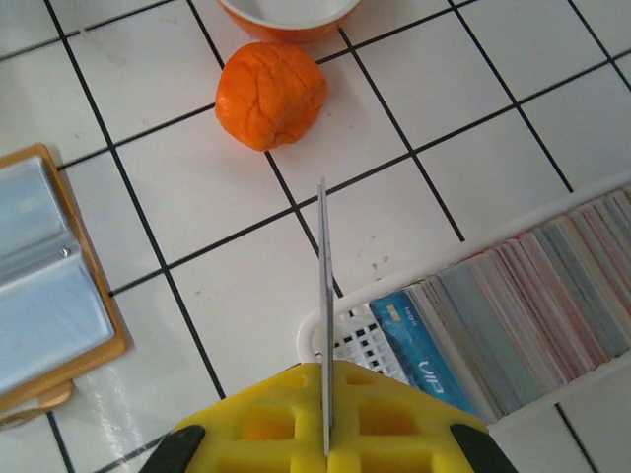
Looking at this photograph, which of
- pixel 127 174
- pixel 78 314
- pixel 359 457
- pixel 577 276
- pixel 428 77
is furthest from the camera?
pixel 428 77

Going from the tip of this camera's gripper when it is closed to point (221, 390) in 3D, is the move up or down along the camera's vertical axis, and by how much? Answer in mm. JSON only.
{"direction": "down", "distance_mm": 64}

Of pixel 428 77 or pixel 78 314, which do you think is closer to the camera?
pixel 78 314

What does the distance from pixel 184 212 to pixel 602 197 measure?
27.5 centimetres

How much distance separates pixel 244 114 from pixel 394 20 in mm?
175

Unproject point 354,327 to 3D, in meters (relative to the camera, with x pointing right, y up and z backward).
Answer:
(0.027, -0.059, -0.266)

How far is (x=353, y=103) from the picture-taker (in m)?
0.30

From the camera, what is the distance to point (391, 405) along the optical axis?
0.07 metres

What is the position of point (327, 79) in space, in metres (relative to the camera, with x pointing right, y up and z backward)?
(0.010, 0.127, -0.305)

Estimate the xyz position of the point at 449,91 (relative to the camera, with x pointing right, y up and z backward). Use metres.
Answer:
(0.108, 0.120, -0.312)

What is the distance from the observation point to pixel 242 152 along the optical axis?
288 mm

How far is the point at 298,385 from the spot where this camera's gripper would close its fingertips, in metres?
0.01

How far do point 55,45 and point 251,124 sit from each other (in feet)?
0.61

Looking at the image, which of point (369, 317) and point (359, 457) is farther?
point (369, 317)

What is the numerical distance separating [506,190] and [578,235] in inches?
2.90

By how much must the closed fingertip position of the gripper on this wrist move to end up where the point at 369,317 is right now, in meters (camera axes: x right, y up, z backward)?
(0.035, -0.018, -0.174)

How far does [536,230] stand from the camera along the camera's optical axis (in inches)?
9.19

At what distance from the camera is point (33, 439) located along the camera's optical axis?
24.1 centimetres

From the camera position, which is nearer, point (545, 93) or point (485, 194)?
point (485, 194)

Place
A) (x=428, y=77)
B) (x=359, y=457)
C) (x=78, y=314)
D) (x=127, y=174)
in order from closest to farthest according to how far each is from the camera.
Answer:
(x=359, y=457), (x=78, y=314), (x=127, y=174), (x=428, y=77)

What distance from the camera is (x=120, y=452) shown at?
24.3cm

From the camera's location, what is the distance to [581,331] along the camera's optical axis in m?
0.22

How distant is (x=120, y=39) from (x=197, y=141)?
10.5 centimetres

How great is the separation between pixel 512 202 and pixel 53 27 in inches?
14.84

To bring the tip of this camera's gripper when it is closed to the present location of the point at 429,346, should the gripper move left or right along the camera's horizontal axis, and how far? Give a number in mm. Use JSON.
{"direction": "right", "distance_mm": 62}

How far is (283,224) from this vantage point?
0.28 m

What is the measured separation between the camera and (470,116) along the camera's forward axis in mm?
308
